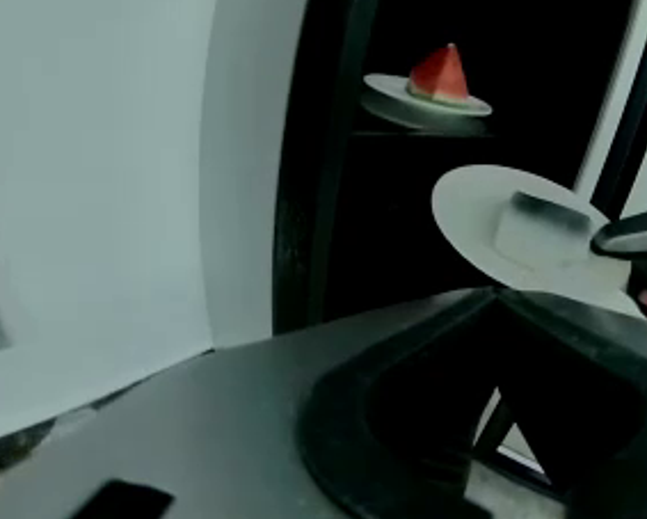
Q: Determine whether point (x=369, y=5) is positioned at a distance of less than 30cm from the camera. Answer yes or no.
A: Yes
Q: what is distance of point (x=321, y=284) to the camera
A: 23.5cm
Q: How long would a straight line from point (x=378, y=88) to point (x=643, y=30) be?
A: 31.6cm
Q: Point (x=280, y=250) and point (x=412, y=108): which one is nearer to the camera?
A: Point (x=280, y=250)
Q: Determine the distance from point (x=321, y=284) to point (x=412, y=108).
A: 18.4cm
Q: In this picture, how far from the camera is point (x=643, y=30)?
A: 20.2cm
